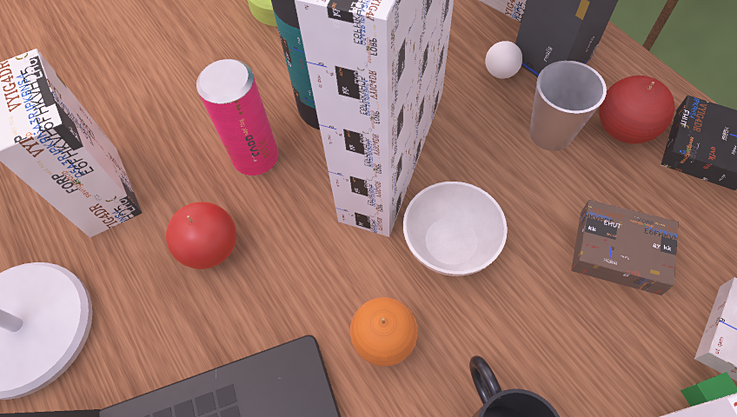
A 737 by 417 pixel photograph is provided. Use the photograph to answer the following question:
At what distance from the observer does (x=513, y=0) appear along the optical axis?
682 millimetres

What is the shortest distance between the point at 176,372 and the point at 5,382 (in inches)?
5.92

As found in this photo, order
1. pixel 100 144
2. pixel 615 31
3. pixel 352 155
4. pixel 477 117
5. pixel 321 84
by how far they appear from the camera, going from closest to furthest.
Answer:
pixel 321 84 < pixel 352 155 < pixel 100 144 < pixel 477 117 < pixel 615 31

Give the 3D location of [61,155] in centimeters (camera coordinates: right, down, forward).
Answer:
(-26.7, -4.6, 47.2)

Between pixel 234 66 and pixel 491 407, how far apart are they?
385 mm

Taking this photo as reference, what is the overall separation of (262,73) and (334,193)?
0.792 ft

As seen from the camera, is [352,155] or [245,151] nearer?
[352,155]

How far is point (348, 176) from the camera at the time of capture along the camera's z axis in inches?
18.95

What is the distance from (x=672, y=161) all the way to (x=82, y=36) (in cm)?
73.9

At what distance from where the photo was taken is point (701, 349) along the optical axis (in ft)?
1.605

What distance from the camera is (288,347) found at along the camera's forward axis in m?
0.503

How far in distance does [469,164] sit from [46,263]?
45.4 centimetres

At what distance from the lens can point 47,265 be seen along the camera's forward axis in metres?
0.547

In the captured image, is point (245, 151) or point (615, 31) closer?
point (245, 151)

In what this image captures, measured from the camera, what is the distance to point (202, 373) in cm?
49.5

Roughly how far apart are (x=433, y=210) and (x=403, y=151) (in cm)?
9.4

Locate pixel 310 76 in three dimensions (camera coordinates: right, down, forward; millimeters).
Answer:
(-40, -92, 375)

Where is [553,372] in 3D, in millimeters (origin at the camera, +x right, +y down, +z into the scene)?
(168, 149, 495)

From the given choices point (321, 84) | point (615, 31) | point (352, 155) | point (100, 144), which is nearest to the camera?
point (321, 84)

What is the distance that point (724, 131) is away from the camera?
57.6 cm

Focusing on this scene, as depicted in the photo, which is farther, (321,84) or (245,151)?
(245,151)

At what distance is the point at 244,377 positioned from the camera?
0.492 metres

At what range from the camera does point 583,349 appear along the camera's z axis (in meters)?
0.503
